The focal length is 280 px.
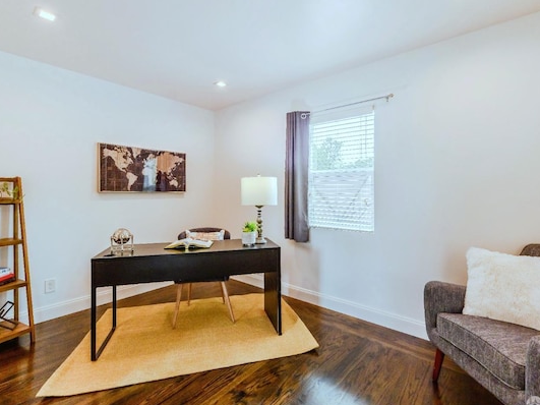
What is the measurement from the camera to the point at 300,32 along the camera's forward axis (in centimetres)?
209

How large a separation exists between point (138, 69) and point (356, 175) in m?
2.39

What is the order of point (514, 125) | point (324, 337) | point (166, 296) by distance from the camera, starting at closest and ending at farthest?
point (514, 125) < point (324, 337) < point (166, 296)

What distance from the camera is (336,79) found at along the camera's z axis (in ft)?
9.31

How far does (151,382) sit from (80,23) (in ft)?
8.23

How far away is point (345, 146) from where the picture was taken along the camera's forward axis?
2808 millimetres

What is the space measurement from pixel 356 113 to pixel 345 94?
247mm

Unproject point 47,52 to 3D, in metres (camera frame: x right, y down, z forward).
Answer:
(-1.93, -1.30, 2.39)

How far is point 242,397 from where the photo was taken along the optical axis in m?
1.69

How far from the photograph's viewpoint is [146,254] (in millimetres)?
2101

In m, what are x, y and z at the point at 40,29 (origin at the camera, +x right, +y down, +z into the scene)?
(-1.70, -1.29, 2.05)

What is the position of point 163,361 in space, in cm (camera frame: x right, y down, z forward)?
(-76, 113, 201)

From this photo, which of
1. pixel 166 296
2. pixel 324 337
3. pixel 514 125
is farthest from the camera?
pixel 166 296

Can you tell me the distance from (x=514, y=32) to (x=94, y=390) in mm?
3658

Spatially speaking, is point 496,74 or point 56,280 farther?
point 56,280

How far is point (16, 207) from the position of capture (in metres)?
2.41

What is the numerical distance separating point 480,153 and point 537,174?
0.36 meters

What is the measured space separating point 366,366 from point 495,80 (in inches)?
88.8

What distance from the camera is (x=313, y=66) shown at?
8.79 feet

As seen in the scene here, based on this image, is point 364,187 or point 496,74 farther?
point 364,187

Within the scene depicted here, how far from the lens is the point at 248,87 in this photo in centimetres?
321

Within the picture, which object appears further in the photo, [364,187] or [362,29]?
[364,187]

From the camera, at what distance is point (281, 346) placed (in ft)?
7.24
